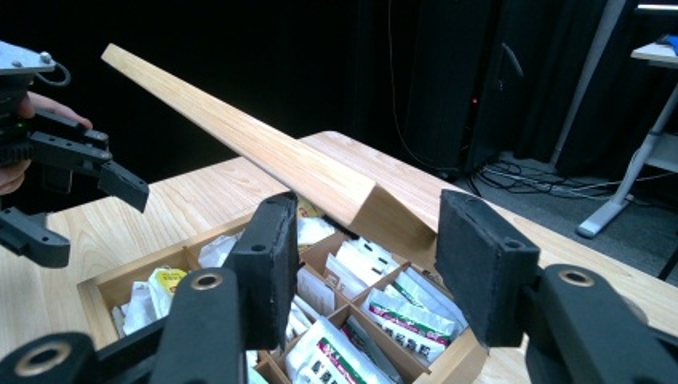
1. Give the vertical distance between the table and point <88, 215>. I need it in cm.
0.0
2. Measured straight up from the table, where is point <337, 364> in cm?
7.4
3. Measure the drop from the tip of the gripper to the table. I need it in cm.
21.4
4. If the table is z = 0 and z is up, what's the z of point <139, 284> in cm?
6.8
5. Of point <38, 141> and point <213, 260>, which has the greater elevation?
point <38, 141>
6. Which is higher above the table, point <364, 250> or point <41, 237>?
point <41, 237>
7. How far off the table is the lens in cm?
27.8
